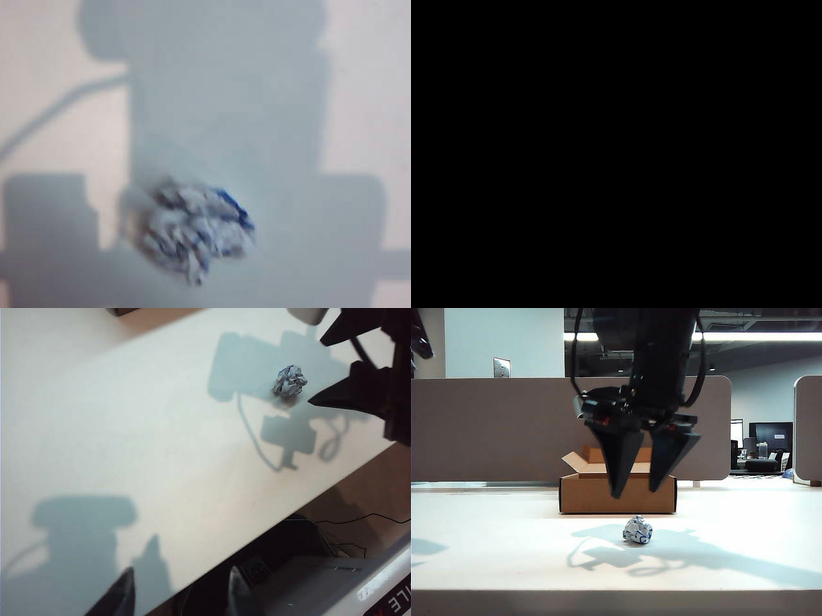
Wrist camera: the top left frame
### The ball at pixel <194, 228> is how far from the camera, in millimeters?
About 149 mm.

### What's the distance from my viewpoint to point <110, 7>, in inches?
About 6.1 in.

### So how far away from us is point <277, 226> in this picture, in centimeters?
About 17.0 cm.

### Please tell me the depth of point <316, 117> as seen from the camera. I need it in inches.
About 6.4 in.

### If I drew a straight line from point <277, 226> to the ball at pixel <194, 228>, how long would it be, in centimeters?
About 3.9 cm.

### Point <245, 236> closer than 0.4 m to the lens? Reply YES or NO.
YES.

